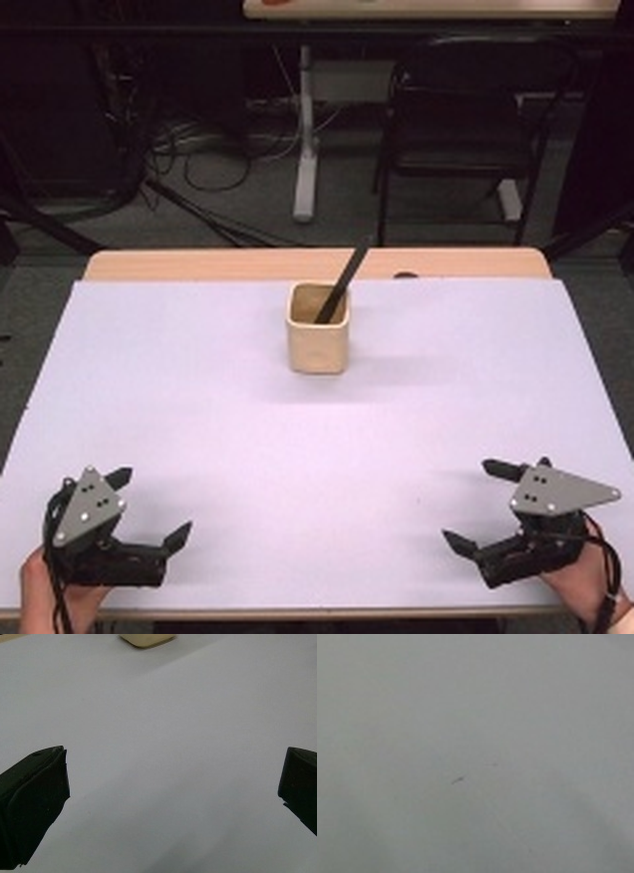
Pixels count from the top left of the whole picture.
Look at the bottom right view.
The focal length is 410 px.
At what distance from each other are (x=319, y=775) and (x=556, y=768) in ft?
0.340

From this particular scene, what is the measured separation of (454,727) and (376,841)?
6.8 cm

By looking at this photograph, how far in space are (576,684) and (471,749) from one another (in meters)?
0.077

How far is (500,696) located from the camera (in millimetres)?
213

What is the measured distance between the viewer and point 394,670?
217 millimetres

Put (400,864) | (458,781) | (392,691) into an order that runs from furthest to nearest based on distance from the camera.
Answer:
(392,691)
(458,781)
(400,864)

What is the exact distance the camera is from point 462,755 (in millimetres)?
186

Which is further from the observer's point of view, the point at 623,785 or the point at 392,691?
the point at 392,691

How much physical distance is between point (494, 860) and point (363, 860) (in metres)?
0.049

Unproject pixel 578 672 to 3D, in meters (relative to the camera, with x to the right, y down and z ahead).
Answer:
(0.058, -0.046, 0.232)

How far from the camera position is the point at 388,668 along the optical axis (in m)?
0.218

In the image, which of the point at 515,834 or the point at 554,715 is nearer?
the point at 515,834

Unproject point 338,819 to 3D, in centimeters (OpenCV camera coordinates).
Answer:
(-5.4, 2.6, 15.9)

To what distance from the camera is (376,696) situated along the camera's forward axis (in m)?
0.203

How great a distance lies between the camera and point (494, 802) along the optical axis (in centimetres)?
17.3

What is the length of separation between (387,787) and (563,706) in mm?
101

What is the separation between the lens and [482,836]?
0.532 feet

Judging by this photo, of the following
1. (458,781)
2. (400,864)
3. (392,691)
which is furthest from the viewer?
(392,691)

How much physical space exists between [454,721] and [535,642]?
3.31 inches

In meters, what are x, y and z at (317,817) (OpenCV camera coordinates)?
(-0.062, 0.025, 0.158)

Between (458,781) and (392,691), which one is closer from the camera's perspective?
(458,781)

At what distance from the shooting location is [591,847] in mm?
165

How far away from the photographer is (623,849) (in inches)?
6.53
